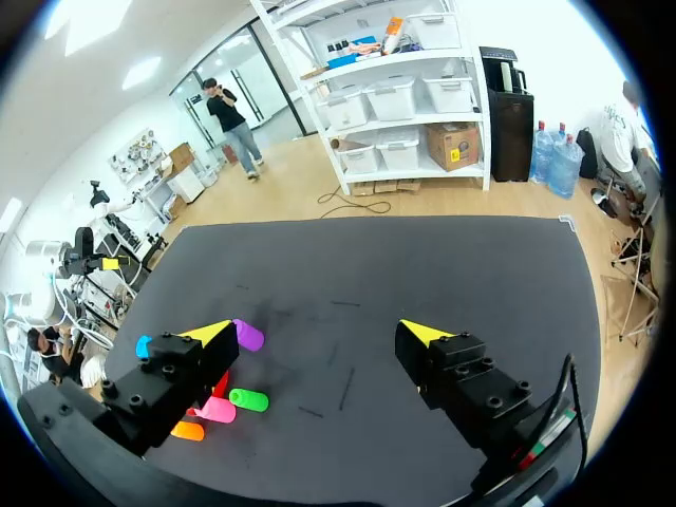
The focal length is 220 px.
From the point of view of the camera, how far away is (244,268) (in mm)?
453

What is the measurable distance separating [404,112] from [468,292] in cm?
120.9

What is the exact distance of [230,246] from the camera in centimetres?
53.4

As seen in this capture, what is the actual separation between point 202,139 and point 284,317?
466.1 cm

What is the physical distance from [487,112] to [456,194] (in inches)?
24.83

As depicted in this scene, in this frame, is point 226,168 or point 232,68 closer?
point 232,68

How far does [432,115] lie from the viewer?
1034 mm

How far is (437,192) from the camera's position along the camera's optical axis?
140.6cm

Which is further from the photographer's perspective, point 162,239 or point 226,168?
point 226,168

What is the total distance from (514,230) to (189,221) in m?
3.536

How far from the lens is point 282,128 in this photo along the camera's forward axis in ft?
11.429

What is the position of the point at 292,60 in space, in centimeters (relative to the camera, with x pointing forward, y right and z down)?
(110.8, -22.0, -125.8)

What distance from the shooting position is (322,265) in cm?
38.0

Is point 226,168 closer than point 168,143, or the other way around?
point 168,143

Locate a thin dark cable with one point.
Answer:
(576,394)

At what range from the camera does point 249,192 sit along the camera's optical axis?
102.77 inches

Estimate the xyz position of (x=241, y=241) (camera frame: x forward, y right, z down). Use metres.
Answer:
(0.528, -0.206, -0.013)

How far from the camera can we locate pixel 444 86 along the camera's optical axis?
0.845m
